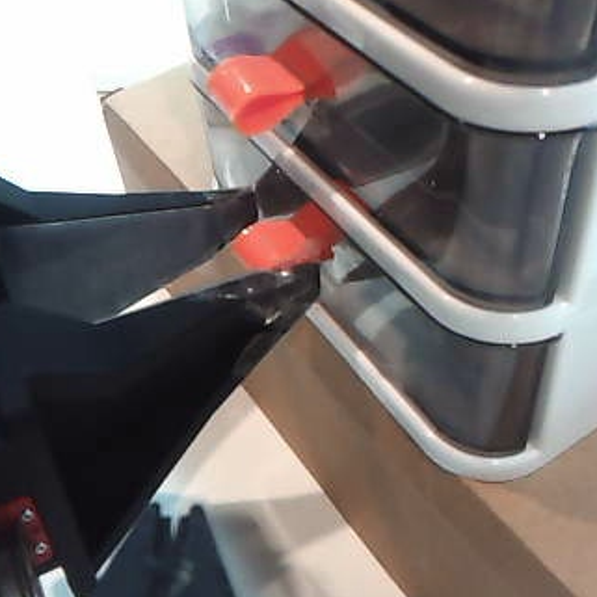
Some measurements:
<question>With respect to the gripper, is the drawer at pixel (543,47) located on the left or on the right? Tell me briefly.</question>
<answer>Right!</answer>
<question>How far should the fingers shift up or down, in the wrist frame, to be in line with the drawer at pixel (543,47)? Tell me briefly.</question>
<answer>Looks like 0.04 meters up.</answer>
<question>Along the gripper's forward direction, how far do the fingertips have left to the drawer at pixel (543,47)? Tell me briefly.</question>
<answer>0.06 meters in the pointing direction.</answer>
